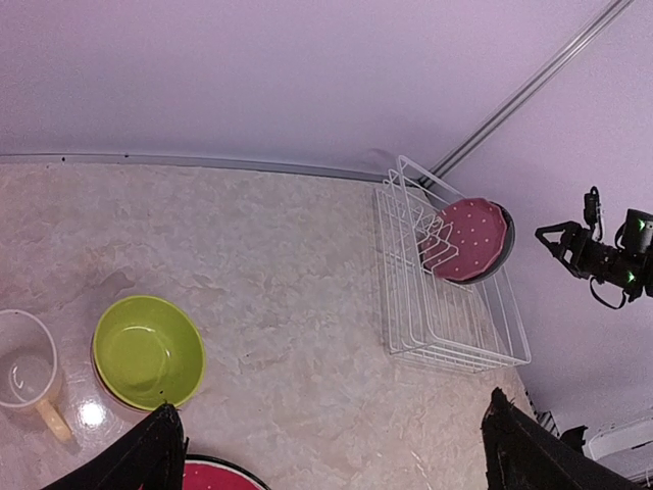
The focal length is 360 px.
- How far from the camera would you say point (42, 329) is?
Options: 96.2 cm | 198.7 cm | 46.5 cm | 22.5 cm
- 22.5 cm
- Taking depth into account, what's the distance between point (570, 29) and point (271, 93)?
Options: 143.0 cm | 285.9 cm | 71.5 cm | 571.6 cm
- 71.5 cm
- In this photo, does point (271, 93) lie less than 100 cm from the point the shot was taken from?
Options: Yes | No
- Yes
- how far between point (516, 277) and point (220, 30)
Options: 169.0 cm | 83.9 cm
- 83.9 cm
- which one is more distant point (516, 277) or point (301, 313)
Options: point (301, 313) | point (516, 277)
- point (516, 277)
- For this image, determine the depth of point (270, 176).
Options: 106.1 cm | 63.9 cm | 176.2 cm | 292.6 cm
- 63.9 cm
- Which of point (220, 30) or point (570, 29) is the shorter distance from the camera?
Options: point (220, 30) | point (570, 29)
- point (220, 30)
